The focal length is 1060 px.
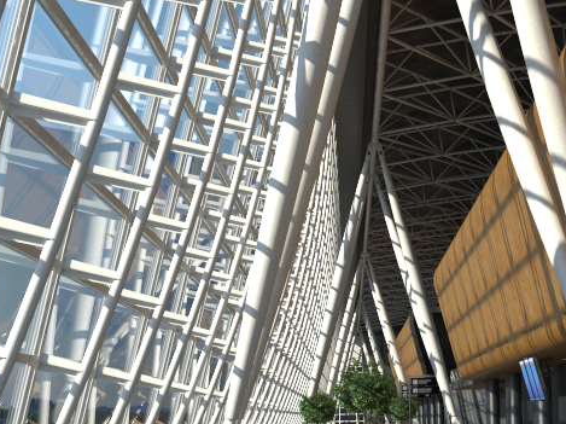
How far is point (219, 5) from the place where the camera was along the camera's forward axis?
18.6 metres

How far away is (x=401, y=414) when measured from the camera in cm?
6005

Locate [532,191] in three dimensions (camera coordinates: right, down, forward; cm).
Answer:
(504, -41, 2159)

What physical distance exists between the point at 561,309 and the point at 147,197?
562 inches

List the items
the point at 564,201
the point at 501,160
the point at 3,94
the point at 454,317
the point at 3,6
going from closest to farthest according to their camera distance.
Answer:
the point at 3,6 → the point at 3,94 → the point at 564,201 → the point at 501,160 → the point at 454,317

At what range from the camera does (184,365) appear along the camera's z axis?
22468 millimetres

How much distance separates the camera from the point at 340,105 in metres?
44.1

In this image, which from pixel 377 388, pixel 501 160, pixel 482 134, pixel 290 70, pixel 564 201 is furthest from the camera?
pixel 482 134

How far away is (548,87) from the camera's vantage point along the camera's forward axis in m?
18.8

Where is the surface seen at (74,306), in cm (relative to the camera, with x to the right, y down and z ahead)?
(-262, 118, 1346)

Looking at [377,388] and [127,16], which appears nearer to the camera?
[127,16]

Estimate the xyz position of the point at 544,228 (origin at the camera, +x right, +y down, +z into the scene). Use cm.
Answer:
(524, 33, 2130)

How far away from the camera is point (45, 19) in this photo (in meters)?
10.7

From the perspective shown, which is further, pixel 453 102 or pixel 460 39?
pixel 453 102

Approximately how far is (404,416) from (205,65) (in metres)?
47.4

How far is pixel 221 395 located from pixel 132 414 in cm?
727

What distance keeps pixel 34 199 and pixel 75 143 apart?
1.23 meters

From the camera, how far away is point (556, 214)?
21.4m

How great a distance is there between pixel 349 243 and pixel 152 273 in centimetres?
3399

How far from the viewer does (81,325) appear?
14.0 metres

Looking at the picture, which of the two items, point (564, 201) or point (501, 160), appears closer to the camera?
point (564, 201)

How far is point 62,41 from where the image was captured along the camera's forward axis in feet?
37.0

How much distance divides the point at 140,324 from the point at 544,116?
309 inches
